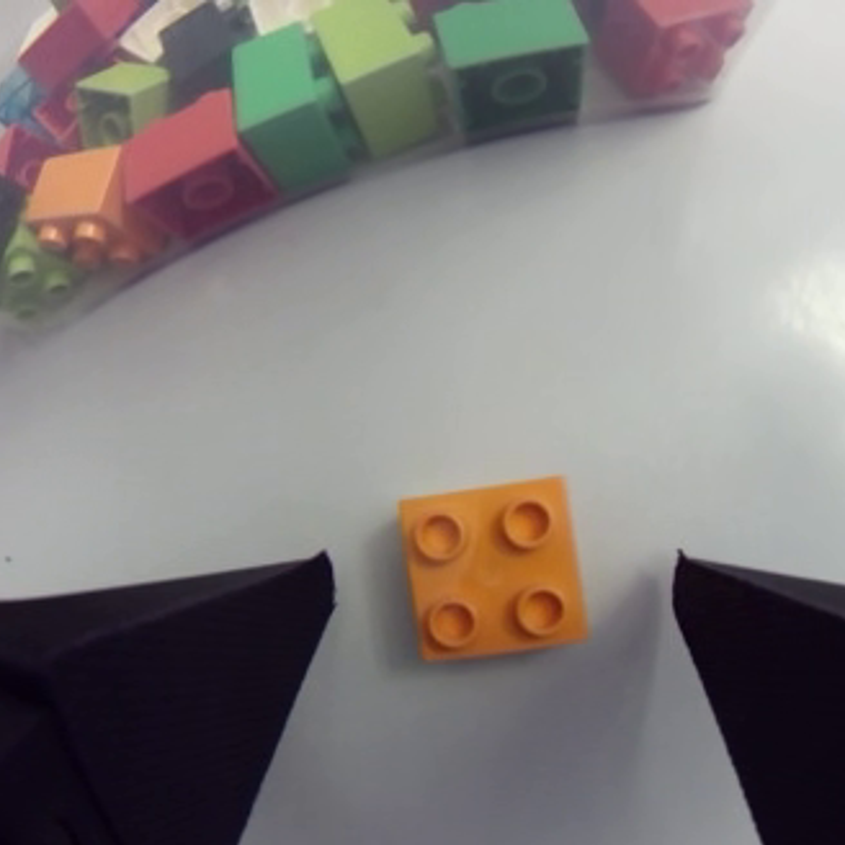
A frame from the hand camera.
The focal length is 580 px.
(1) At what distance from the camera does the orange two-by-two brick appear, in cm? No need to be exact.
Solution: ~10 cm.
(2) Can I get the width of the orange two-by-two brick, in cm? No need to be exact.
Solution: ~3 cm.
